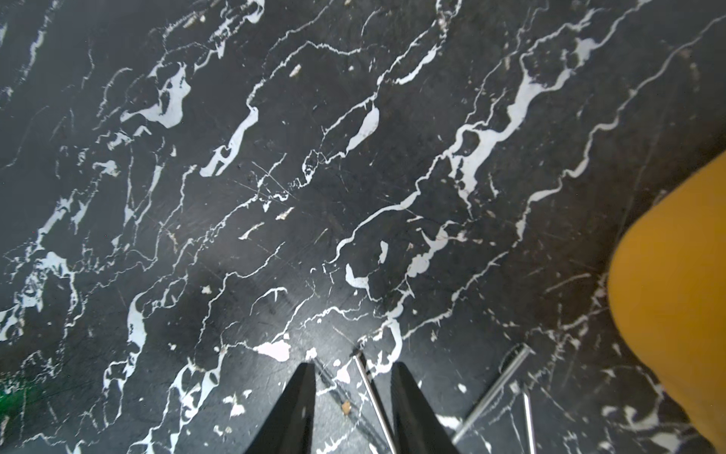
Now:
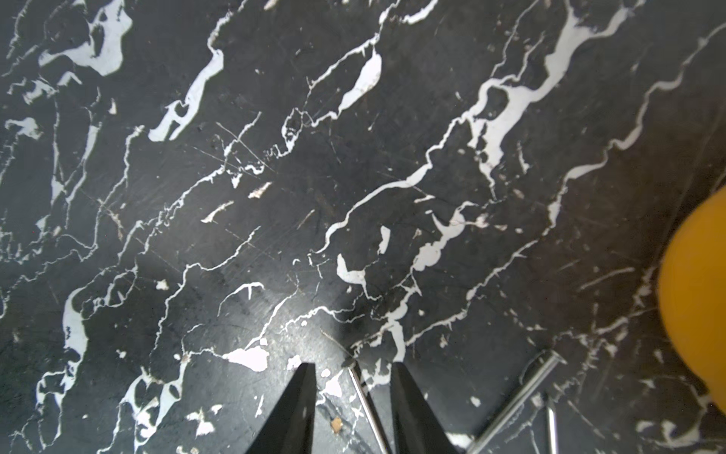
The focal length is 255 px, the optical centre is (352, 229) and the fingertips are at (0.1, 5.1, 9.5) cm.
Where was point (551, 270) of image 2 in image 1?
[520, 276]
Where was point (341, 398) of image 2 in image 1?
[350, 384]
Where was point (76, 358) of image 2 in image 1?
[136, 350]
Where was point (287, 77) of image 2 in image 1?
[306, 126]
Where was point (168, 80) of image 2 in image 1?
[216, 130]
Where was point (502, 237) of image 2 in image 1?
[479, 248]
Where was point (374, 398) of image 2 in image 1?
[377, 384]
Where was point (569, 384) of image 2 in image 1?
[541, 373]
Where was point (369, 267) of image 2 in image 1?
[372, 274]
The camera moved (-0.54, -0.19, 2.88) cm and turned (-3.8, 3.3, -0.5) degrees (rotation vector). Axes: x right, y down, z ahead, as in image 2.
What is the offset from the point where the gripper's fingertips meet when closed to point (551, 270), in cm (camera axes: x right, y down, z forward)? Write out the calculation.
In image 1: (520, 276)
Lens distortion: small
Without the rotation = (520, 276) rotated by (3.8, -3.3, 0.5) degrees = (498, 259)
Parallax in x = 498 - 551 = -53 px
Pixels from centre = 498 - 352 = 146 px
Depth = (focal length · move right - pixels from centre · move ahead) / parallax = (255 · (-0.54) - 146 · 2.88) / (-53) = (-137.7 - 420.48) / (-53) = -558.18 / (-53) = 10.5 cm
Right of the camera = (x - centre x) · depth / focal length = (551 - 352) · 10.5 / 255 = 8.2 cm
Down from the camera = (y - centre y) · depth / focal length = (270 - 229) · 10.5 / 255 = 1.7 cm
From the fingertips = (right, down, depth) - fingertips = (8.2, 1.7, 10.5) - (0.1, 5.1, 9.5) = (8.1, -3.4, 1.0) cm
Between the fingers? no
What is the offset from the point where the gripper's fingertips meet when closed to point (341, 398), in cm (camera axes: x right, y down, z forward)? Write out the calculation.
In image 1: (350, 384)
Lens distortion: small
Without the rotation = (350, 384) rotated by (3.8, -3.3, 0.5) degrees = (334, 362)
Parallax in y = 362 - 398 = -36 px
Pixels from centre = 362 - 229 = 133 px
Depth = (focal length · move down - pixels from centre · move ahead) / parallax = (255 · (-0.19) - 133 · 2.88) / (-36) = (-48.45 - 383.04) / (-36) = -431.49 / (-36) = 12.0 cm
Right of the camera ≈ -0.5 cm
Down from the camera ≈ 7.4 cm
From the fingertips = (right, down, depth) - fingertips = (-0.5, 7.4, 12.0) - (0.1, 5.1, 9.5) = (-0.6, 2.3, 2.5) cm
Between the fingers? no
